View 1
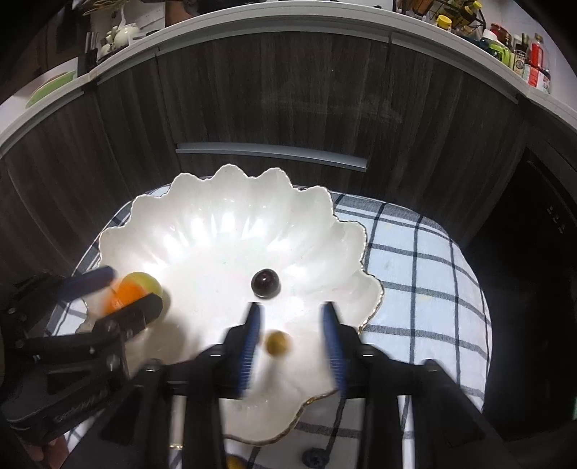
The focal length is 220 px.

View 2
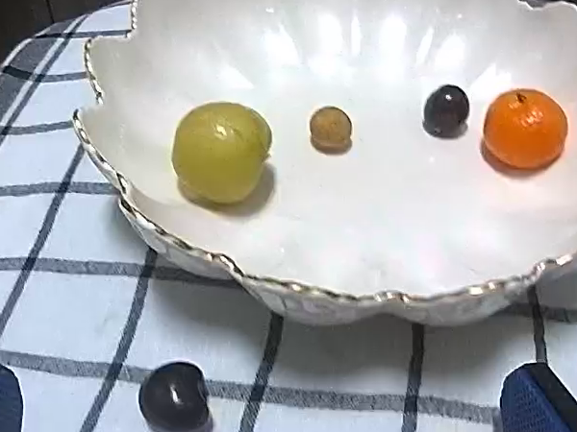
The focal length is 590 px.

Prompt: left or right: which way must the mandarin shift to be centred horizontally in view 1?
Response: right

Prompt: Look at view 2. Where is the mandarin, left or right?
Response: right

